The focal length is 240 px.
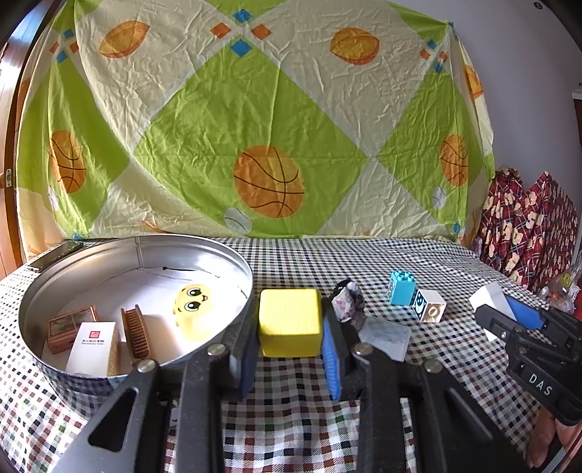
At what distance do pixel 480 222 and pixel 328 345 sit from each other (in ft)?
2.970

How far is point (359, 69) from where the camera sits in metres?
0.442

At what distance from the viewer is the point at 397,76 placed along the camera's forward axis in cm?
46.2

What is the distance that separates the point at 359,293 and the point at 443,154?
1.931 ft

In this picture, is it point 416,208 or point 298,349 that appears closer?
point 298,349

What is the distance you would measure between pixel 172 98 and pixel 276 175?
289 mm

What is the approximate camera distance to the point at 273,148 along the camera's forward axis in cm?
46.8

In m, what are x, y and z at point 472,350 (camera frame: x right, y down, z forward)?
(0.221, 0.135, 0.194)

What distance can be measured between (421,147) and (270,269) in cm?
51.3

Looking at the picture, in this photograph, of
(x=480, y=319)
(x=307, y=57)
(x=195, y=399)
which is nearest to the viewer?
(x=195, y=399)

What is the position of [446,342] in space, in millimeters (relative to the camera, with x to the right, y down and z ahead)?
(190, 126, 217)

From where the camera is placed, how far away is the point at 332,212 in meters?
0.553

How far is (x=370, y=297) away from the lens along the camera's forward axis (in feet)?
1.061

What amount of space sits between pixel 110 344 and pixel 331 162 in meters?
0.510

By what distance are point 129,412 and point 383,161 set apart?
610 millimetres

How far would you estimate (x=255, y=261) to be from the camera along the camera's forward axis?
0.421 m

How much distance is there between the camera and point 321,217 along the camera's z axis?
551 millimetres

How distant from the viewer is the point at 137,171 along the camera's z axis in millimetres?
430

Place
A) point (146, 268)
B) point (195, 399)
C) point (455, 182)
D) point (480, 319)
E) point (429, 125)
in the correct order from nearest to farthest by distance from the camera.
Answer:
1. point (195, 399)
2. point (480, 319)
3. point (146, 268)
4. point (429, 125)
5. point (455, 182)

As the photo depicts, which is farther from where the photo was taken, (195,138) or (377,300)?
(195,138)

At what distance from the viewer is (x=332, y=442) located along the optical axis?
0.114 meters

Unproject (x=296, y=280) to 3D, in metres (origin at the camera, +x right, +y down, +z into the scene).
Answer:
(0.009, 0.069, 0.360)

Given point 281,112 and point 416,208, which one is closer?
point 281,112
